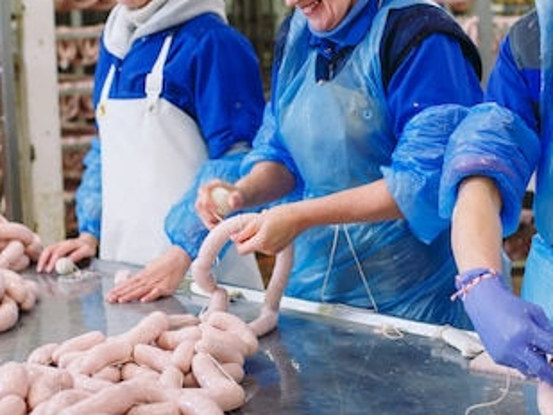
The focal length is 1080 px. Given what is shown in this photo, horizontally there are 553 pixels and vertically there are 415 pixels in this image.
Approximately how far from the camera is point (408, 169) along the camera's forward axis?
8.42 ft

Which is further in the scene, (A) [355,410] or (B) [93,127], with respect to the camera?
(B) [93,127]

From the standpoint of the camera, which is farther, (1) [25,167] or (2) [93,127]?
(2) [93,127]

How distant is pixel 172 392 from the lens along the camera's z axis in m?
2.03

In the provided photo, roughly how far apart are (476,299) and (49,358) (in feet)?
3.17

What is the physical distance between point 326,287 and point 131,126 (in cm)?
100

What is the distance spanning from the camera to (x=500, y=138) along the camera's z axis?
7.64ft

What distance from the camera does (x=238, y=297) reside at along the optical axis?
3.01 metres

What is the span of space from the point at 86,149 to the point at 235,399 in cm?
505

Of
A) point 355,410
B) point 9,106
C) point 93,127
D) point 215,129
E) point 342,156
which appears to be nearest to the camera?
point 355,410

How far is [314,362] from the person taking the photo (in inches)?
95.3

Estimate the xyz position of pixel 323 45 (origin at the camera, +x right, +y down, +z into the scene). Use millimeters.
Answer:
(127, -444, 2962)

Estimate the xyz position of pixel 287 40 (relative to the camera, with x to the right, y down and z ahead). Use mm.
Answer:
(31, -485, 3129)

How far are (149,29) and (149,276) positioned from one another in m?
0.98

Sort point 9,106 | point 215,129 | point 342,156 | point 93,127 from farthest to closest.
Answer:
1. point 93,127
2. point 9,106
3. point 215,129
4. point 342,156

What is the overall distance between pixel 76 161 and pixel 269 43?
4.19 meters

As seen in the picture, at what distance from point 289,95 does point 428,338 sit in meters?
0.88

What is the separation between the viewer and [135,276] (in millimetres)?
3071

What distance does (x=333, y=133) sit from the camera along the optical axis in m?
2.91

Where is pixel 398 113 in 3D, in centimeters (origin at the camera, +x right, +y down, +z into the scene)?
(31, -24, 276)

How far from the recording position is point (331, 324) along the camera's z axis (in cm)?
269

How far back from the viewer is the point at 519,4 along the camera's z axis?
820 centimetres

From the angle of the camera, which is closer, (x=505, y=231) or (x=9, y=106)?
(x=505, y=231)
